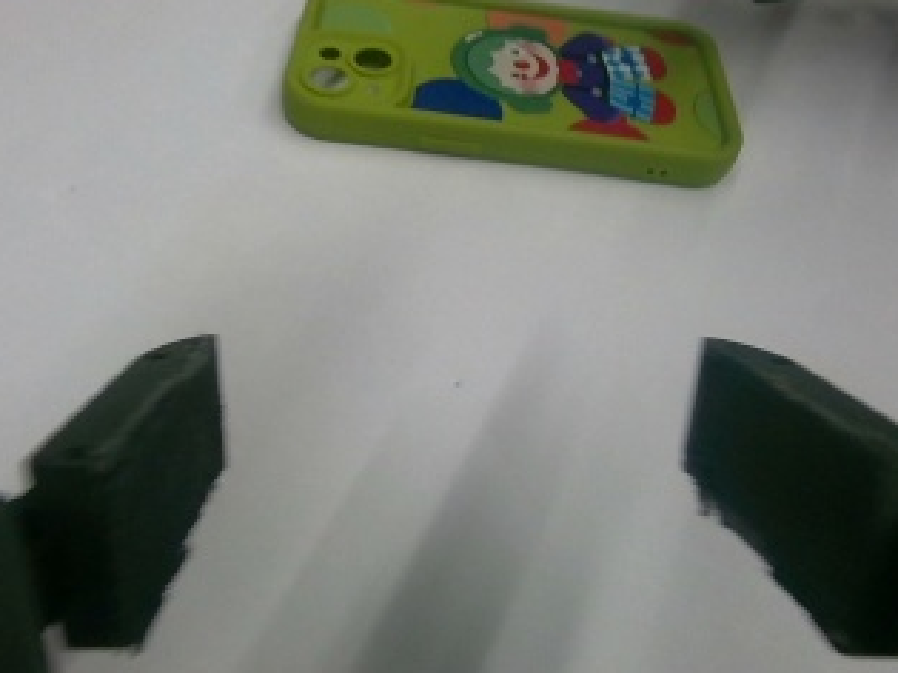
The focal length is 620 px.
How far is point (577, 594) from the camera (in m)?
0.136
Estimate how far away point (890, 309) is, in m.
0.187
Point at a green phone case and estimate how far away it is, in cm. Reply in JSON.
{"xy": [471, 75], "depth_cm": 20.8}
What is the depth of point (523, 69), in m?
0.212
